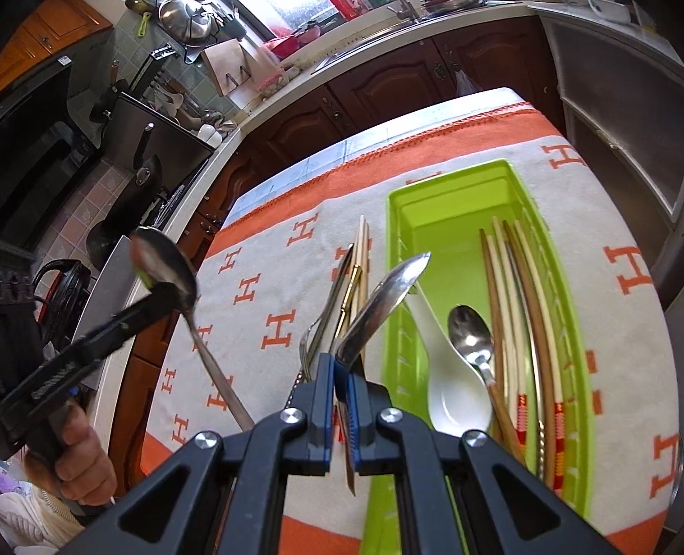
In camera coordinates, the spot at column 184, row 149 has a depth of 0.821 m.
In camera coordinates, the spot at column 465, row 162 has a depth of 0.279 m.
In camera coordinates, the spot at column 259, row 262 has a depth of 0.400 m.
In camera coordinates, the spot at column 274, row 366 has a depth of 0.270 m.
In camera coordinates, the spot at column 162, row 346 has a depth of 0.505 m.
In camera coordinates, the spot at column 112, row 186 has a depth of 0.846 m.
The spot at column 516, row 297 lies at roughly 0.168 m from the camera.
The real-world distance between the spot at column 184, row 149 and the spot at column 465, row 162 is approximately 0.967 m.
